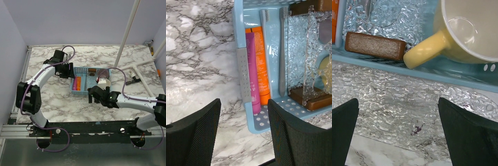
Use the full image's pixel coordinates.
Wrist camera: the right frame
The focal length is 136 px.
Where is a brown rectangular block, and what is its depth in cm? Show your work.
Position in the image: (375, 46)
Opposite edges: (345, 40), (405, 51)
Span in pixels = sqrt((405 - 345)^2 + (51 - 40)^2) = 61 px
Physical span ≈ 6.1 cm
Depth = focal length * physical span / span in pixels = 136 * 6.1 / 61 = 13.6 cm
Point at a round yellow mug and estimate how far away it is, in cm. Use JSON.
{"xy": [475, 31], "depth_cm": 18.6}
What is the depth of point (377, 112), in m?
0.219
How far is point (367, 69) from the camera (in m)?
0.213
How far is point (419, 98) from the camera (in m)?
0.208
